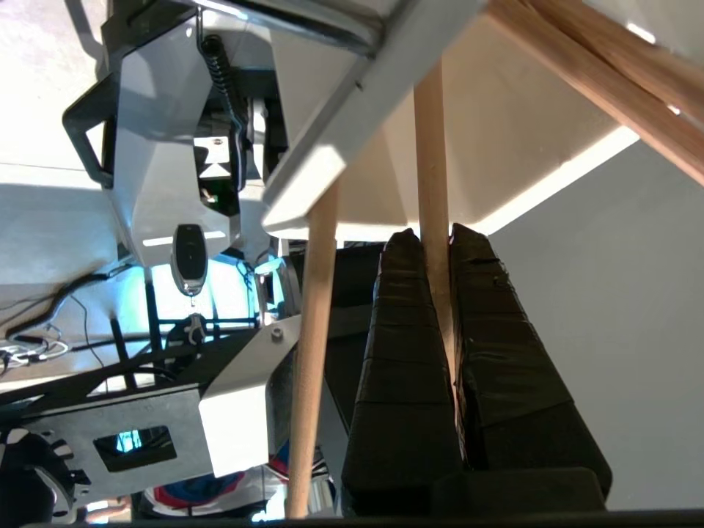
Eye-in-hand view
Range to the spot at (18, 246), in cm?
Approximately 123.1 cm.
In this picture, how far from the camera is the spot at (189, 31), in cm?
It's roughly 45.6 cm from the lens.
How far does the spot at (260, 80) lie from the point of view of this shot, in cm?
I'd say 53.0 cm.
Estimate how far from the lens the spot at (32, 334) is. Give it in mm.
1724 mm, roughly.
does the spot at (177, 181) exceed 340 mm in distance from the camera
Yes
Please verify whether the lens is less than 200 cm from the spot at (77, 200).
Yes
